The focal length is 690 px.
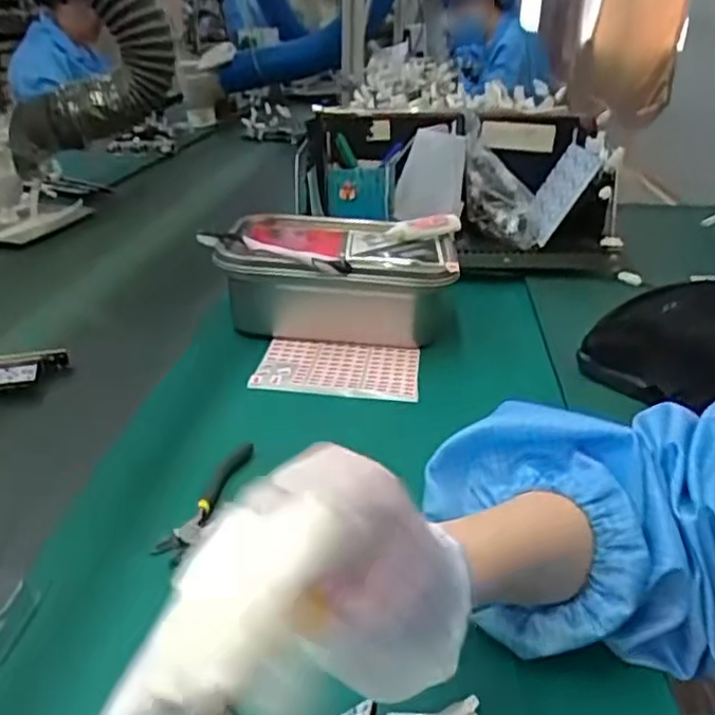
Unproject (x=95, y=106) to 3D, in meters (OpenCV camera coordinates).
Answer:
(-0.390, -0.374, 1.021)

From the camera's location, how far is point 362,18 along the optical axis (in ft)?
5.075

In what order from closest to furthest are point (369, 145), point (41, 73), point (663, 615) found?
point (663, 615), point (369, 145), point (41, 73)

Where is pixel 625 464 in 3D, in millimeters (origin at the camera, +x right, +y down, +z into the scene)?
(144, 58, 379)

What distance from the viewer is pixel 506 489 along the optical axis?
0.403m

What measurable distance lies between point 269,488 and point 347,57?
1.440 m

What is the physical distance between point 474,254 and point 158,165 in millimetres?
914

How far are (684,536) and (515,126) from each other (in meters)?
0.780

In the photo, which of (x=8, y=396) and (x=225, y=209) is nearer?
(x=8, y=396)

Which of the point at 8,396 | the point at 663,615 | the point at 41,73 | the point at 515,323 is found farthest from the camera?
the point at 41,73

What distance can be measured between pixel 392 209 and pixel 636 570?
64.4 cm

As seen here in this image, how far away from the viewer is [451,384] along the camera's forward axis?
0.816 metres

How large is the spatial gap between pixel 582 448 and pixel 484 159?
54.8 cm

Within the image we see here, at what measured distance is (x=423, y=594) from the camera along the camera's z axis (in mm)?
239

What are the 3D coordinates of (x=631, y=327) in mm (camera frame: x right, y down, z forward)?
(250, -28, 644)

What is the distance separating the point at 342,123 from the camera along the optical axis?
1020 mm

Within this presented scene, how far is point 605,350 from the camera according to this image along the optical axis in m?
0.647

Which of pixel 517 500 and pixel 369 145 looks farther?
pixel 369 145

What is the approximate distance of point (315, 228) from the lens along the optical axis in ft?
2.581

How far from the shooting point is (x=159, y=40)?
95.7 cm

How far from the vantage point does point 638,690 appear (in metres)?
0.380

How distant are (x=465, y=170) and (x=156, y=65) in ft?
1.605
